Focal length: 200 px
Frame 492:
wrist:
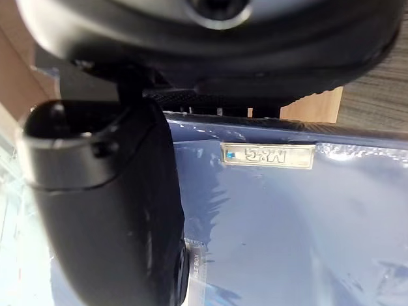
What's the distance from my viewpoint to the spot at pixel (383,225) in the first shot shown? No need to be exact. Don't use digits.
nine centimetres
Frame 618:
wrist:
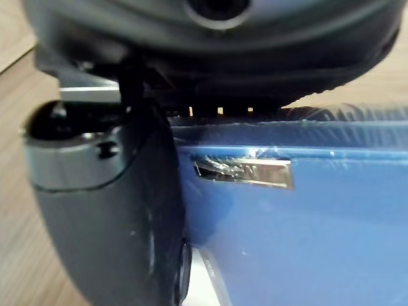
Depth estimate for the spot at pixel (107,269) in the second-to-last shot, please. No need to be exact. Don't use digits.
seven centimetres
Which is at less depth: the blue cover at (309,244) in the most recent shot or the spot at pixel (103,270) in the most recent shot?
the spot at pixel (103,270) in the most recent shot
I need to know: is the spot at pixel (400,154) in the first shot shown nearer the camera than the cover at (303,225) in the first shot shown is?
yep
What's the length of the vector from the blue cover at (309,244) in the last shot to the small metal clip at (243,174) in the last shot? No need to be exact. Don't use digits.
five centimetres
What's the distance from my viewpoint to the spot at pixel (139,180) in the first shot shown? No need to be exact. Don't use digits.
six centimetres
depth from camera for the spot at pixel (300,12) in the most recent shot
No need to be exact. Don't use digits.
four centimetres
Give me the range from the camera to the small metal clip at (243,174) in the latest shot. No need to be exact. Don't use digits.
eight centimetres
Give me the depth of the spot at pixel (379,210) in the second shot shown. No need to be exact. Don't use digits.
seven centimetres
